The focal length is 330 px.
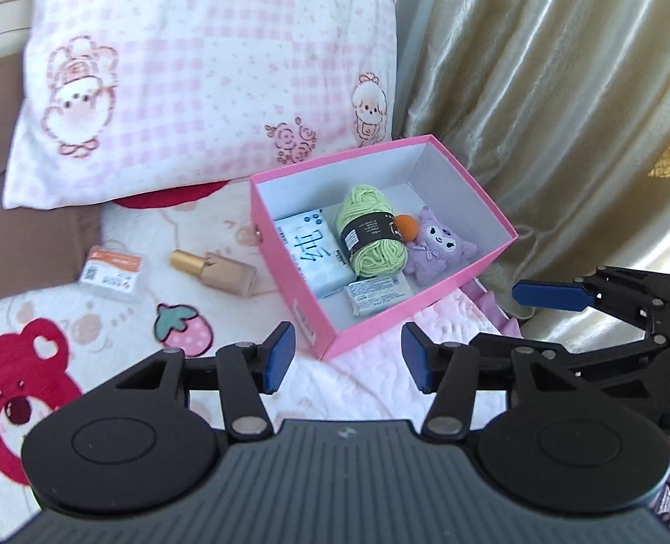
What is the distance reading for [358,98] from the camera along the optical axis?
1.686ft

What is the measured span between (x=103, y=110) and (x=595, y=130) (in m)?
0.789

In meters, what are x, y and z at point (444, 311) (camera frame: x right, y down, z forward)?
(0.151, 0.056, 0.445)

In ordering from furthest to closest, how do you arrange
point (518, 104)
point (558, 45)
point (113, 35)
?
point (518, 104)
point (558, 45)
point (113, 35)

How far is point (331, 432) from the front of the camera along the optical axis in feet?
0.197

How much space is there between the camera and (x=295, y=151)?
19.29 inches

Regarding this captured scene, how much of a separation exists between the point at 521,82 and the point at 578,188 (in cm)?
25.0

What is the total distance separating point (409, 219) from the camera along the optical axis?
1.511ft

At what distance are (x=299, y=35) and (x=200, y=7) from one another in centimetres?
16.5

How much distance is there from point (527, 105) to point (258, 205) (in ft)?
1.952

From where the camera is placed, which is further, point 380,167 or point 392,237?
point 380,167

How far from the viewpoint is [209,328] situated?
375 millimetres

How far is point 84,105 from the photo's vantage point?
264 millimetres

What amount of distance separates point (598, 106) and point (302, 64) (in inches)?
21.34

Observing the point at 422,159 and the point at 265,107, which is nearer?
the point at 265,107

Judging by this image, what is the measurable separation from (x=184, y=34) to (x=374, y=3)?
1.143ft

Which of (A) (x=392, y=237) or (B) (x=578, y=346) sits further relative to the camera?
(B) (x=578, y=346)

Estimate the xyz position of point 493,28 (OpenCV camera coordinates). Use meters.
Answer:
(0.338, -0.517, 0.508)

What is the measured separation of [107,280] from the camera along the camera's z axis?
0.339 meters

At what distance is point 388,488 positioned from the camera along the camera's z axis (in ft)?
0.151

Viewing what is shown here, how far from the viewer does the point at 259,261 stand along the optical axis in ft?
1.426

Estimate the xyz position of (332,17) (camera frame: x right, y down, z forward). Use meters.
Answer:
(-0.007, -0.408, 0.420)

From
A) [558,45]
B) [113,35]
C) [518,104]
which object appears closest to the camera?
[113,35]
